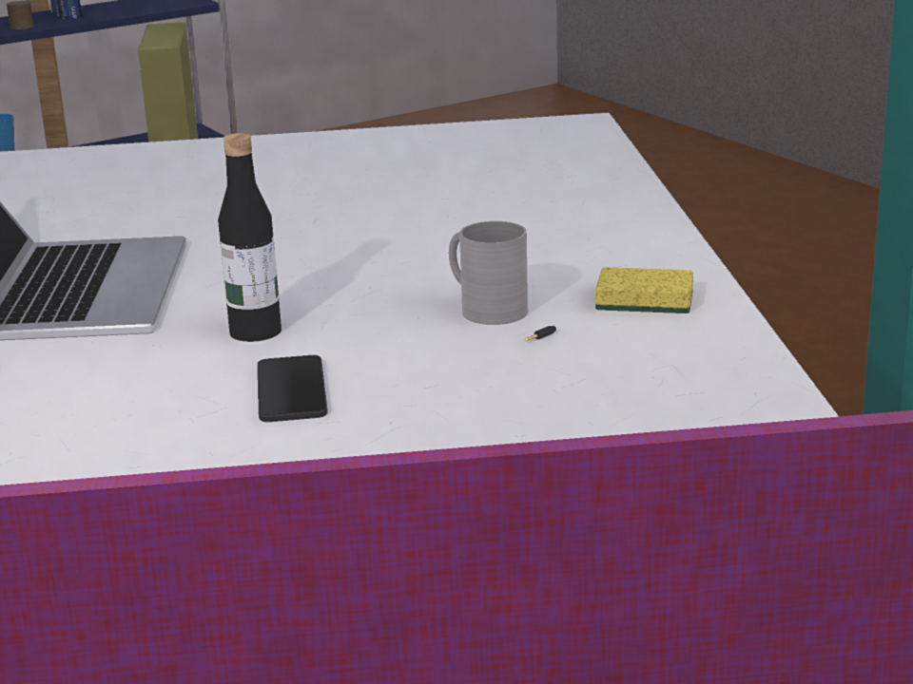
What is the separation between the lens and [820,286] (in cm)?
403.3

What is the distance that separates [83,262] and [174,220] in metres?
0.207

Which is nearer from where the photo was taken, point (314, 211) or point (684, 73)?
point (314, 211)

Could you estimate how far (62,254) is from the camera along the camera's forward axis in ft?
6.603

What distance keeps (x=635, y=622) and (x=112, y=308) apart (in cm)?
82.3

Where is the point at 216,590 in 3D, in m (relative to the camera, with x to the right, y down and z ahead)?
(-0.192, 0.199, 1.240)

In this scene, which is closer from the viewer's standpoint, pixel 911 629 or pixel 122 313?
pixel 911 629

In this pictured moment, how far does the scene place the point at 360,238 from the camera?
206.3 centimetres

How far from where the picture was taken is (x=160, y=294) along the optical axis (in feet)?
6.135

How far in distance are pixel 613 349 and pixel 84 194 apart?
3.126 ft

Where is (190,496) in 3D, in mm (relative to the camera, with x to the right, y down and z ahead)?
(-206, 120, 1204)

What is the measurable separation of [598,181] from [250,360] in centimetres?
73.6

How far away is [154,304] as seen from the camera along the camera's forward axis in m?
1.842

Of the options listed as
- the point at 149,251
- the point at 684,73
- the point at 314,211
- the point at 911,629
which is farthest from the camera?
the point at 684,73

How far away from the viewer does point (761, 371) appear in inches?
64.45

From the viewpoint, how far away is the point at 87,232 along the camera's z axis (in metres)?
2.128

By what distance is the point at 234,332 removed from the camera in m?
1.764
